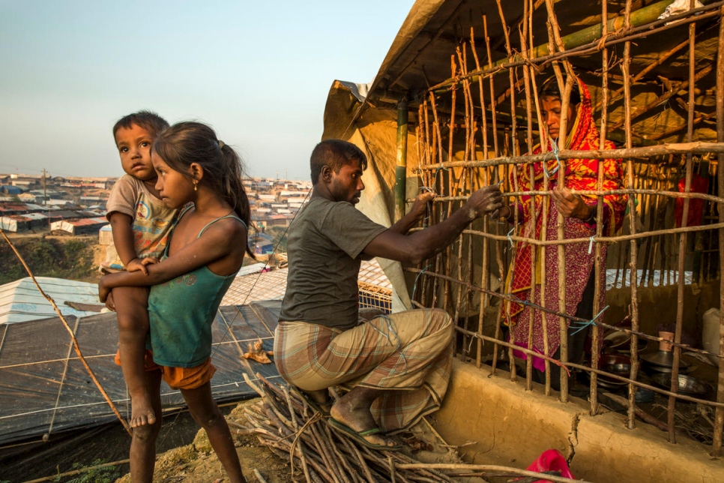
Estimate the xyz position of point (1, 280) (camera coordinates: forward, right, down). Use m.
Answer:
(23.73, -20.05, 2.19)

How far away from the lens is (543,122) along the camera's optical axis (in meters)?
2.25

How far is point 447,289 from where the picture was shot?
306 cm

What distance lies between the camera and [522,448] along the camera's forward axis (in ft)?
7.63

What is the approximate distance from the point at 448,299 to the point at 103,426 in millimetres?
3631

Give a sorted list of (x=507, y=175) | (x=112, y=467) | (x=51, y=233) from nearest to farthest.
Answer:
(x=507, y=175) → (x=112, y=467) → (x=51, y=233)

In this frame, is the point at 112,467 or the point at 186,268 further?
the point at 112,467

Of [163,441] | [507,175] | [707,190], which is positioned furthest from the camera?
[707,190]

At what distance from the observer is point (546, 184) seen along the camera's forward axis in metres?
2.23

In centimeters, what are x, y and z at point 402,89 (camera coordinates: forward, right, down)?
(347, 33, -124)

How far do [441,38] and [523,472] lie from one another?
2569mm

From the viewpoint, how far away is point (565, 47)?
2.42m

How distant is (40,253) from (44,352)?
28378 mm

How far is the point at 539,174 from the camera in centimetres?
252

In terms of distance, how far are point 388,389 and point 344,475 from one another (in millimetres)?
496

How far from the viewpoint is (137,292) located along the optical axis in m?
1.87

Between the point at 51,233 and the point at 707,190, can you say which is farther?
the point at 51,233

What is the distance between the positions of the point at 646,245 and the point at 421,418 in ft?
13.9

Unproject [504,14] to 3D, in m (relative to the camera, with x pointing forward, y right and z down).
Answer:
(2.69, 0.90, -1.43)

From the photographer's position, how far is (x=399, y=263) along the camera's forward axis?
10.5ft

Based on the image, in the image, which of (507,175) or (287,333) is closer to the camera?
(287,333)

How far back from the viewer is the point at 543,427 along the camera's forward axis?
2227mm

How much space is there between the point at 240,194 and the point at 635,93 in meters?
3.58
